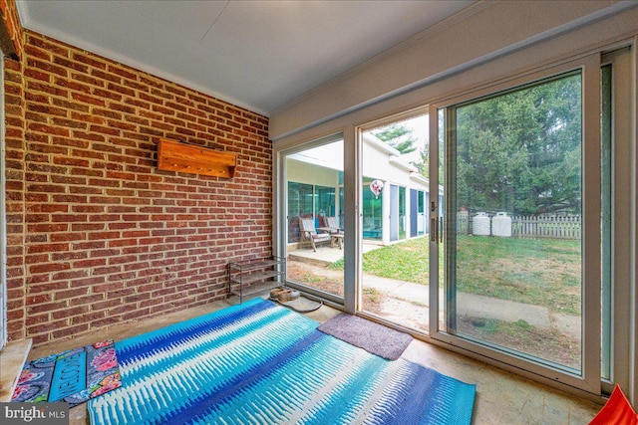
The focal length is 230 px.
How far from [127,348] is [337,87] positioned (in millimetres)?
3174

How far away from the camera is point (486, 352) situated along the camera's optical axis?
175cm

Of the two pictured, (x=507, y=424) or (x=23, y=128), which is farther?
(x=23, y=128)

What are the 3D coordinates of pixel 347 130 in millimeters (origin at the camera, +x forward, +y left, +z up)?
(2633, -326, 939)

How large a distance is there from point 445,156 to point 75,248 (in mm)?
3343

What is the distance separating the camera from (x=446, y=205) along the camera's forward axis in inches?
77.8

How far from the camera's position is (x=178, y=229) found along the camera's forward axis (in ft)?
8.64

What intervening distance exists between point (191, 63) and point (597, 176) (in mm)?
3375

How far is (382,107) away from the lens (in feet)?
7.63

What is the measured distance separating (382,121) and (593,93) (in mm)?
1450

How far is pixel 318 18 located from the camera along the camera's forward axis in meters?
1.76

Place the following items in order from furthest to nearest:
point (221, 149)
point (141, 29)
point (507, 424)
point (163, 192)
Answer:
1. point (221, 149)
2. point (163, 192)
3. point (141, 29)
4. point (507, 424)

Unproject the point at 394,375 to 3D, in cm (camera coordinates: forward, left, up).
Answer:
(161, -53, -115)

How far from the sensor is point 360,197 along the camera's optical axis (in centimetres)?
267

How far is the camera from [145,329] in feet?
7.24

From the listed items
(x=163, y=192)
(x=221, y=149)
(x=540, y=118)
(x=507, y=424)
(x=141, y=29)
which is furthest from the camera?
(x=221, y=149)

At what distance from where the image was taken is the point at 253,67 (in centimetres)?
238

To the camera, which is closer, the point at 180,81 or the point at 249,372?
the point at 249,372

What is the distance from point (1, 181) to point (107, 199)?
0.60 meters

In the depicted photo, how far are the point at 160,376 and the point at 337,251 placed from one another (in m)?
3.92

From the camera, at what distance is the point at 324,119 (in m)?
2.80

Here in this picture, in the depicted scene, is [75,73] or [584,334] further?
[75,73]

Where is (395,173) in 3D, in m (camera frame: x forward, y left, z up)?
(7.64, -2.54, 1.30)
